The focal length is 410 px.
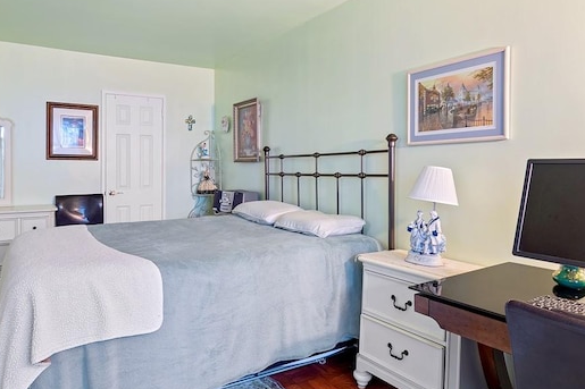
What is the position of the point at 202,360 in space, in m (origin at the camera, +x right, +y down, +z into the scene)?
(-0.42, 0.78, 1.87)

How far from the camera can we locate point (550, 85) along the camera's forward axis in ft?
6.34

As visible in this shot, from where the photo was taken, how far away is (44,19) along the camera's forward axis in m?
3.28

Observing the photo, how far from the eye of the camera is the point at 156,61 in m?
4.62

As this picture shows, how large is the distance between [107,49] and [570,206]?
414cm

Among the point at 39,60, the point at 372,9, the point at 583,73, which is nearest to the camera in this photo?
the point at 583,73

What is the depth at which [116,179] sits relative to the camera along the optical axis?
4.44 metres

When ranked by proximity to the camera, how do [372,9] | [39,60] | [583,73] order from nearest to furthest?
[583,73] → [372,9] → [39,60]

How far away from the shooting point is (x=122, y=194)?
4475mm

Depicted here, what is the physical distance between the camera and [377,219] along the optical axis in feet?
9.21

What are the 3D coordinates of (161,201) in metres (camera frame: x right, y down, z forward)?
(-1.52, 0.08, 4.70)

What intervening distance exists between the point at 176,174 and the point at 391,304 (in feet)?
11.0

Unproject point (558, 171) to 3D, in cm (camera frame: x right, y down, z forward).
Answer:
(98, -8, 159)

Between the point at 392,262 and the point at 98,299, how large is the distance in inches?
55.8

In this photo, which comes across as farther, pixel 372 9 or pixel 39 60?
pixel 39 60

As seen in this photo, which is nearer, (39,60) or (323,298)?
(323,298)

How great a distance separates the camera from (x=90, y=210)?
13.8ft

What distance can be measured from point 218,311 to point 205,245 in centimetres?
47

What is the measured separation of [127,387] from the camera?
166 cm

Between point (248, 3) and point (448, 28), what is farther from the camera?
point (248, 3)

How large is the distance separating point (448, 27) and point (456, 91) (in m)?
0.37

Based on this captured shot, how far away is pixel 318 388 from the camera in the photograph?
2.25 meters

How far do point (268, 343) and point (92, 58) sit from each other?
368 cm
